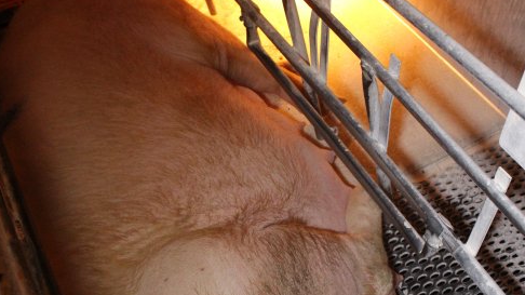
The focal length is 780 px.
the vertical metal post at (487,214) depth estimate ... 1.45 m
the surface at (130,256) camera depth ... 1.61 m
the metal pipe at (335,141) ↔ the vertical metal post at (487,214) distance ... 0.53 m
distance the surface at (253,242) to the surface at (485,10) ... 1.03 m
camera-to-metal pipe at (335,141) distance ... 1.88 m
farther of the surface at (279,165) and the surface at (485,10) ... the surface at (485,10)
